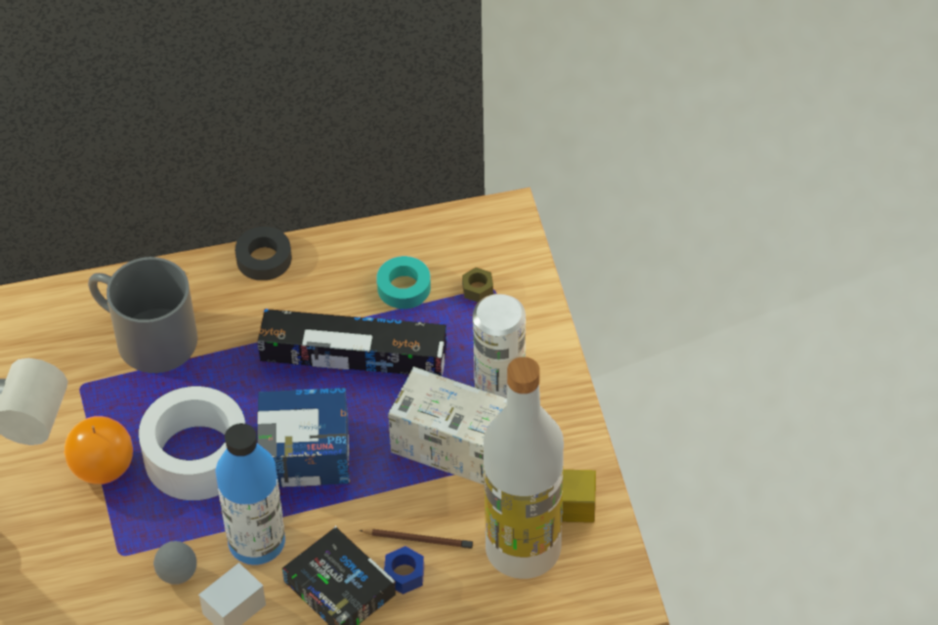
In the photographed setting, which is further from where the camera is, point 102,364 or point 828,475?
point 828,475

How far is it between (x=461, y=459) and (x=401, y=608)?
16.9 centimetres

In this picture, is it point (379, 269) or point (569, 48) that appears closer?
point (379, 269)

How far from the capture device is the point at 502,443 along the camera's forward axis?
2.346 m

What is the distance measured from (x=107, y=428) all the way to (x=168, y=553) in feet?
0.507

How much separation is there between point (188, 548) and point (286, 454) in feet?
0.450

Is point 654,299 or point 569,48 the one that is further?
point 569,48

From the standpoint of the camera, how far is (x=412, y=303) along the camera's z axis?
2704 millimetres

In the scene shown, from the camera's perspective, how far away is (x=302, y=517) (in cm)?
255.1

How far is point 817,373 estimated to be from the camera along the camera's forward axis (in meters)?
3.693

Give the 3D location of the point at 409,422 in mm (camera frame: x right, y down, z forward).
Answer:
(-60, 111, 2536)

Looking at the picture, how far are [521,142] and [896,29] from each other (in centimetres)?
65.9

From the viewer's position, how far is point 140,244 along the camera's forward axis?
125.12 inches

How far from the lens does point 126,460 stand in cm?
255.2

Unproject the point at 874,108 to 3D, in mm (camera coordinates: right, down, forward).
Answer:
(645, -324, 4006)

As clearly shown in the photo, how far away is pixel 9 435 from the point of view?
2.296 metres

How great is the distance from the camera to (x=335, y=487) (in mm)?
2571

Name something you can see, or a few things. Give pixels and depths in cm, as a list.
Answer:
- nut [405, 559]: 250.5 cm
